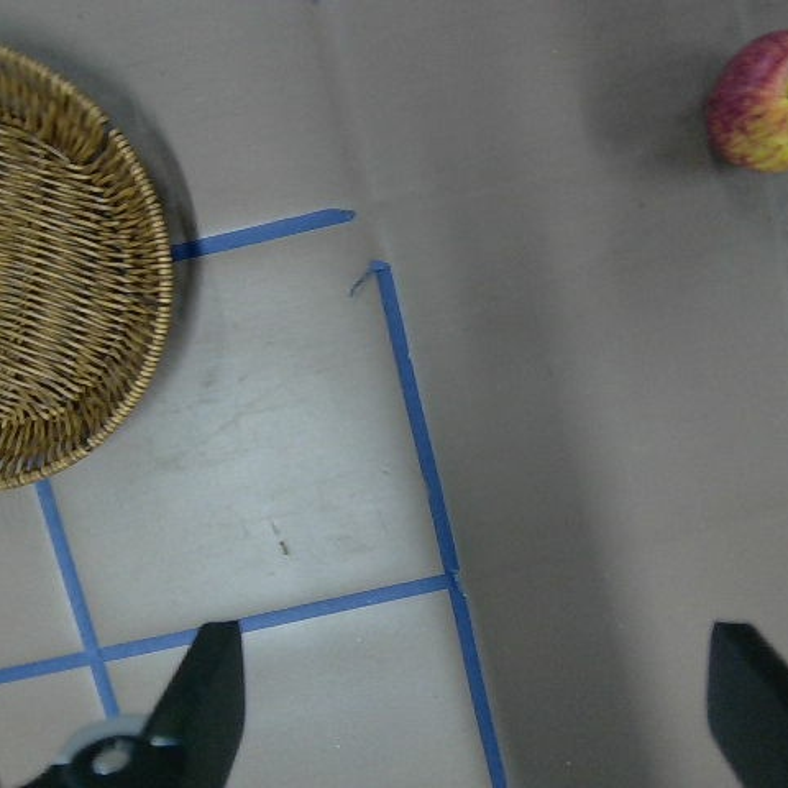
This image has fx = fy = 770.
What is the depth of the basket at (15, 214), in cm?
41.8
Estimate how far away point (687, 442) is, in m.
0.482
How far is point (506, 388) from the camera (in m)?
0.470
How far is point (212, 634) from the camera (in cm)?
13.4
